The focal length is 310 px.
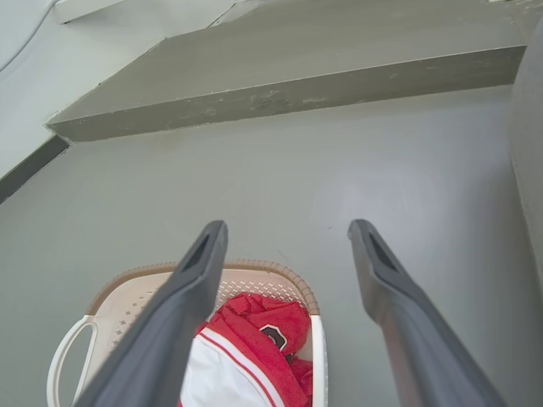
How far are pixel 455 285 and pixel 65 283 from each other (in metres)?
0.675

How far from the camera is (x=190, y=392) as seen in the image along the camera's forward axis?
36.3cm

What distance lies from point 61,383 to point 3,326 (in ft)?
0.746

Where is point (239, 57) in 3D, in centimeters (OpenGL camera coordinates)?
(-6.7, 30.9, -65.5)

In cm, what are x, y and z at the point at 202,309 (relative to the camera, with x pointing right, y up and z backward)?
(-1.8, -2.9, -8.4)

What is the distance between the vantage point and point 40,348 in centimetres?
54.9

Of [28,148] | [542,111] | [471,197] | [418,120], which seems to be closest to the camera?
[542,111]

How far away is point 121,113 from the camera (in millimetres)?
709

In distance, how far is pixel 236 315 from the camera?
40.1cm

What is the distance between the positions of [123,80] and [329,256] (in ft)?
2.197

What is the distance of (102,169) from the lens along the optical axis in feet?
2.434

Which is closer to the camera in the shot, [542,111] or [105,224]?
[542,111]

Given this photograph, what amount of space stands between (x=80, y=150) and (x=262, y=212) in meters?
0.582

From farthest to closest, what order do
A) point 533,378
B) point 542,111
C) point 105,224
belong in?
point 105,224
point 533,378
point 542,111

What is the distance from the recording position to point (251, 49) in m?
0.655

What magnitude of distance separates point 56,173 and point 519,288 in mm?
978

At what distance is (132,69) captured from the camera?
2.563 ft

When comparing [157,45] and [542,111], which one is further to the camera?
[157,45]

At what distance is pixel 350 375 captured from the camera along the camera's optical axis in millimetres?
372

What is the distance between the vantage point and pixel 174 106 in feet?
2.168

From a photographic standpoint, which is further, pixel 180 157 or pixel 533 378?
pixel 180 157

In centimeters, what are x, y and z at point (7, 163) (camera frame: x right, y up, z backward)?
(-67.4, 10.2, -78.3)

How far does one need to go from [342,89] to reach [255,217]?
28.2 cm
